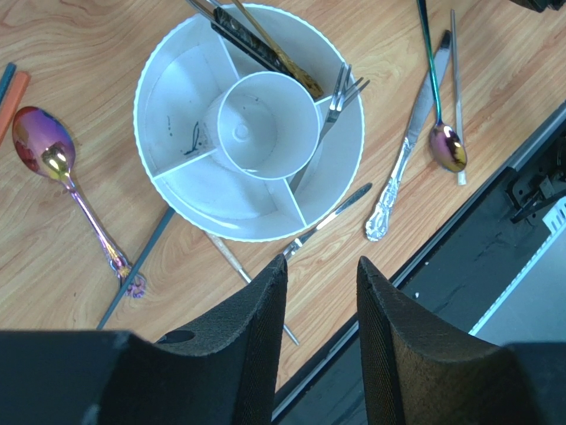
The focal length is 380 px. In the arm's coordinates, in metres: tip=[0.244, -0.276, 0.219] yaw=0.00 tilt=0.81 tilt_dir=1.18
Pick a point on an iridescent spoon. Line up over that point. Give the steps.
Iridescent spoon: pixel (43, 143)
Spot straight below the gripper: (241, 210)
Gap right in the image ≈ -0.138 m
Gap up in the image ≈ 0.052 m
Image right, in the arm's axes = (cos(yaw), sin(yaw)) = (cos(0.00), sin(0.00)) = (1.000, 0.000)
Image up, in the arm's axes = (-sin(yaw), cos(yaw)) = (0.000, 1.000)
Move = gap right * image right + gap up * image up = -0.138 * (1.000, 0.000) + 0.052 * (0.000, 1.000) = (-0.138, 0.052) m
Target = tip + move = (0.244, -0.276) + (-0.138, 0.052) = (0.106, -0.224) m
Length of the move = sqrt((-0.138)^2 + 0.052^2) = 0.147 m
Lined up before moving (within 0.02 m)? 0.147 >= 0.02, so no
